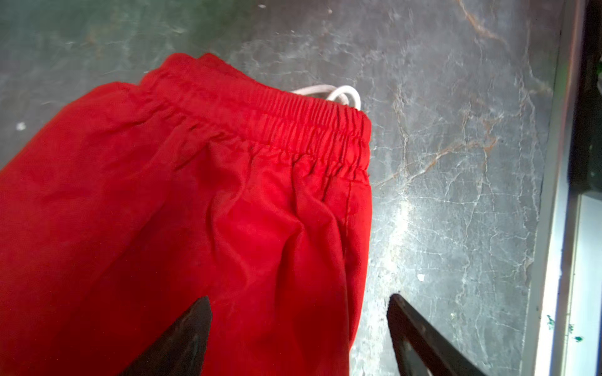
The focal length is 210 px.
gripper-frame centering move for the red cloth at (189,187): 7.2 cm to the left, 2.3 cm up
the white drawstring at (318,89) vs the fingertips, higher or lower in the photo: higher
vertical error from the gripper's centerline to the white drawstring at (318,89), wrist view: 7.6 cm up
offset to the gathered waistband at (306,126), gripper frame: 0.7 cm to the right, 5.9 cm up, 7.9 cm forward
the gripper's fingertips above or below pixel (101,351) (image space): above
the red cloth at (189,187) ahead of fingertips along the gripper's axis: 6.7 cm
